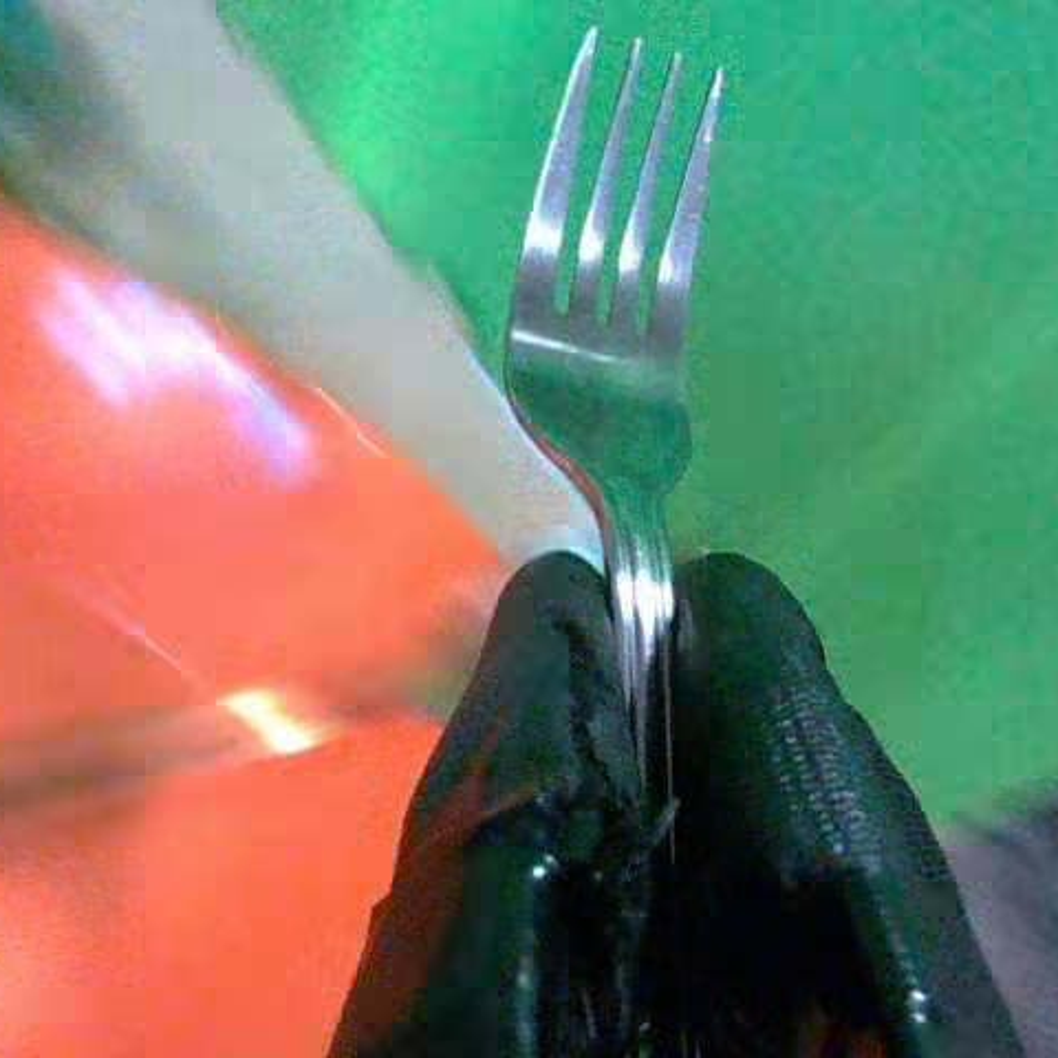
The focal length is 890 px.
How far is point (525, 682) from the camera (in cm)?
6.9
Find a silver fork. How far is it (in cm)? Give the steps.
Location: (596, 386)
Edges: (517, 408), (687, 420)
Apparent size = √((687 - 517)² + (420 - 408)²) = 170 px
Physical size ≈ 2.2 cm
Distance from the camera = focal length · physical size / apparent size = 890 · 2.2 / 170 = 11.5 cm
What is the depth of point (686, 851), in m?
0.068
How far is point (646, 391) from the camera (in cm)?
11.5
